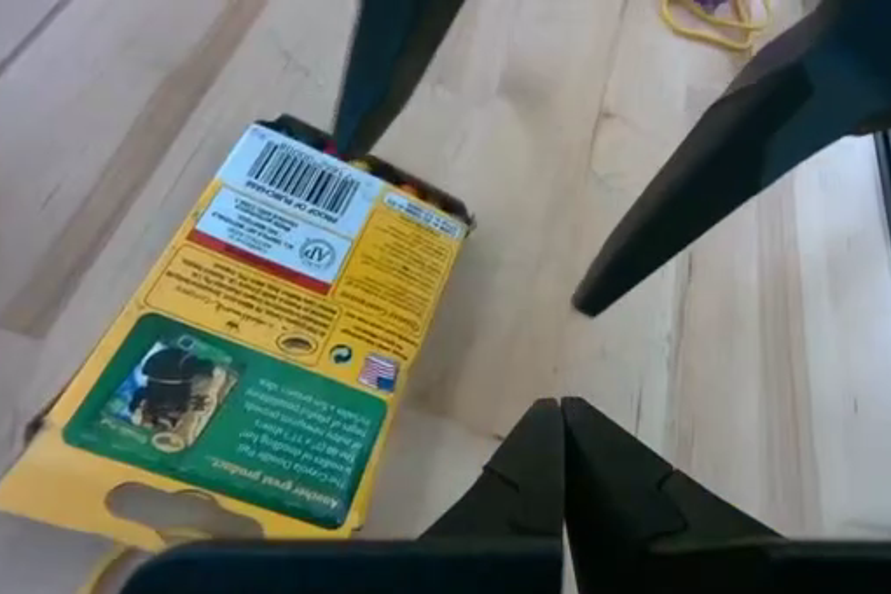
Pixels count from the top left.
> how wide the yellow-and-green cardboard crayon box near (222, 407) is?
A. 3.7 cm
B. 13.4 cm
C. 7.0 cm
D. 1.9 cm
C
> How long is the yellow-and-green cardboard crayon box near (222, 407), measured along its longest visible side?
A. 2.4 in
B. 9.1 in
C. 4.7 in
C
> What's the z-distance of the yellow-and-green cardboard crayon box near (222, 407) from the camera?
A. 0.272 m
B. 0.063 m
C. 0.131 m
C
